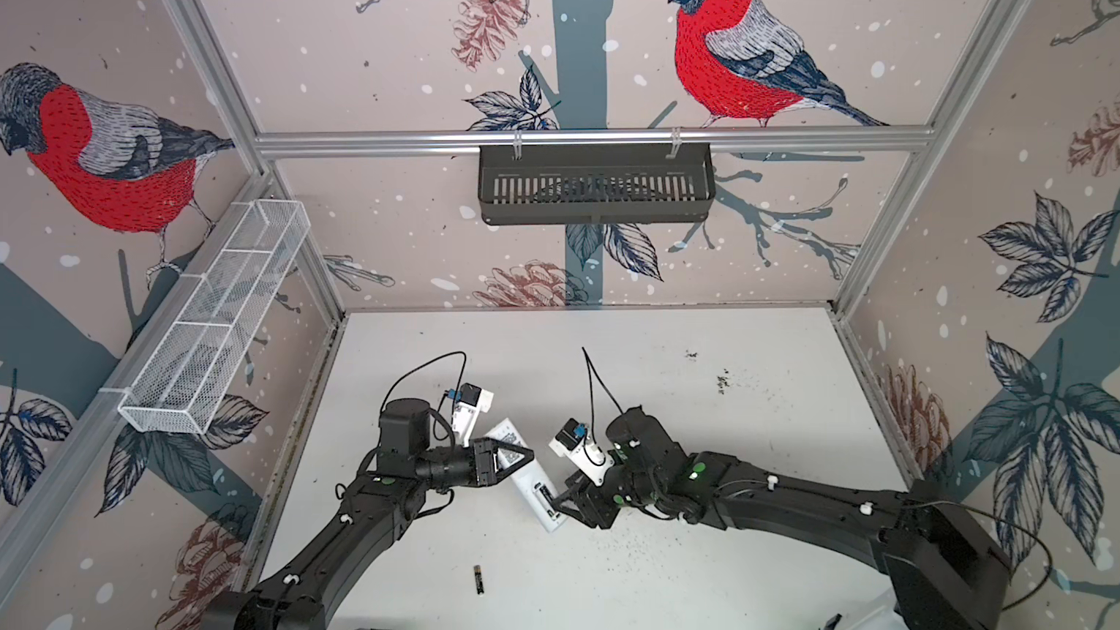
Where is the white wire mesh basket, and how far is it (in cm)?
(190, 377), 73.2 cm
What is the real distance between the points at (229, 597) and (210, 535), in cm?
51.9
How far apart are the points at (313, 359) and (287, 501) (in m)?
0.390
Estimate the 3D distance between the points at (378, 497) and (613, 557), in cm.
42.8
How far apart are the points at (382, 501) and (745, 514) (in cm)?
40.6
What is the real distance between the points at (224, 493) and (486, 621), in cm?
49.4
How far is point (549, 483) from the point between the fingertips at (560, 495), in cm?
2.7
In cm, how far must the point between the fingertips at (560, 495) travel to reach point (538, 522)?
5.2
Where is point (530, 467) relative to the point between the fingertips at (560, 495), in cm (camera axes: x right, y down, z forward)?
-4.4, -4.5, -1.6
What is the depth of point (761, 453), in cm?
99.2
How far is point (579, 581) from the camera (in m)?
0.853
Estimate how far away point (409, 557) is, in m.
0.895
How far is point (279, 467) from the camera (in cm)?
105.5
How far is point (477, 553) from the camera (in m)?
0.884
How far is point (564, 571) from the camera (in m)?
0.863
